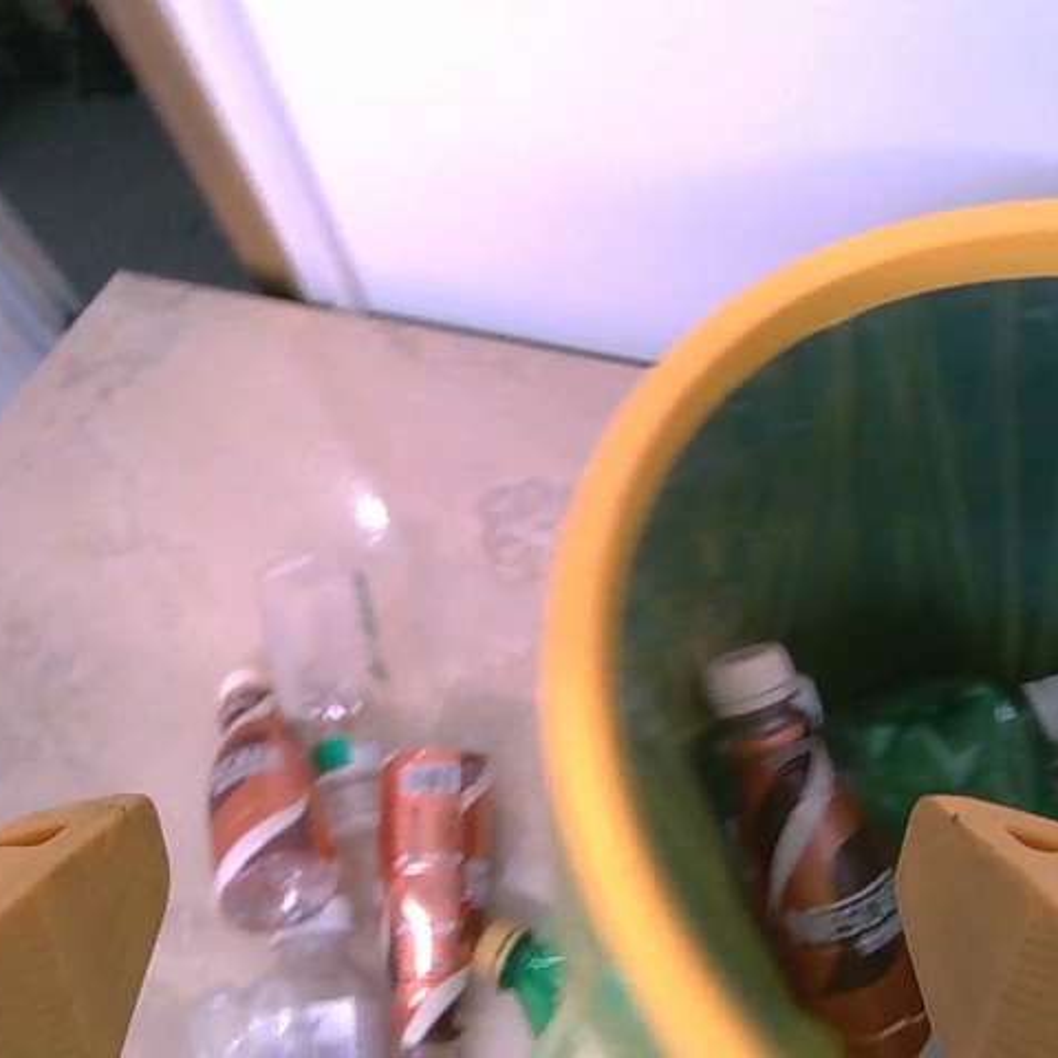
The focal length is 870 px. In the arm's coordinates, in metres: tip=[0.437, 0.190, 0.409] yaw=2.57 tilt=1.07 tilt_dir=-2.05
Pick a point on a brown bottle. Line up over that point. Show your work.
Brown bottle: at (807, 862)
Where the gripper would land: (611, 960)
Offset right in the image ~ 0.059 m
Offset up in the image ~ 0.050 m
Image right, in the arm's axes = (cos(yaw), sin(yaw)) = (cos(2.57), sin(2.57)) = (-0.841, 0.541)
Image up, in the arm's axes = (-sin(yaw), cos(yaw)) = (-0.541, -0.841)
Move = offset right * image right + offset up * image up = 0.059 * (-0.841, 0.541) + 0.050 * (-0.541, -0.841) = (-0.077, -0.010) m
Target = tip + move = (0.437, 0.190) + (-0.077, -0.010) = (0.360, 0.180) m
Length of the move = sqrt((-0.077)**2 + (-0.010)**2) = 0.078 m
Lined up to begin with (within 0.02 m)? 0.078 >= 0.02, so no
